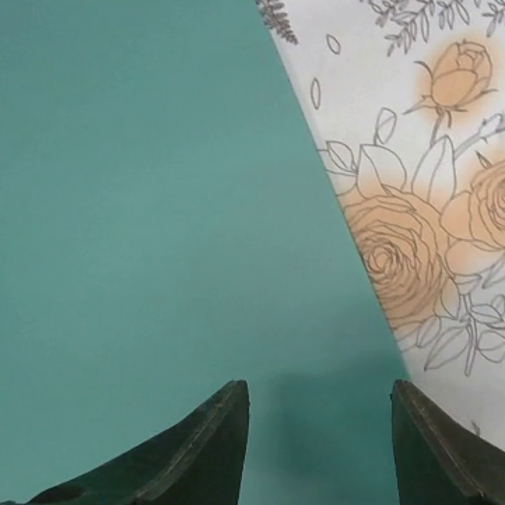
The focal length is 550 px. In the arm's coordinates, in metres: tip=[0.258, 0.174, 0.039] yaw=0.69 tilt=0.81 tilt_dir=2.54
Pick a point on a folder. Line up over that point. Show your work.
Folder: at (86, 220)
Spot straight below the gripper: (344, 374)
Offset right in the image ≈ -0.094 m
Offset up in the image ≈ 0.051 m
Image right, in the arm's axes = (cos(yaw), sin(yaw)) = (cos(0.69), sin(0.69)) = (0.771, 0.637)
Image up, in the arm's axes = (-sin(yaw), cos(yaw)) = (-0.637, 0.771)
Move = offset right * image right + offset up * image up = -0.094 * (0.771, 0.637) + 0.051 * (-0.637, 0.771) = (-0.105, -0.021) m
Target = tip + move = (0.258, 0.174) + (-0.105, -0.021) = (0.153, 0.153) m
Distance to move = sqrt((-0.105)^2 + (-0.021)^2) = 0.107 m
Lined up to begin with (within 0.02 m)? 0.107 >= 0.02, so no
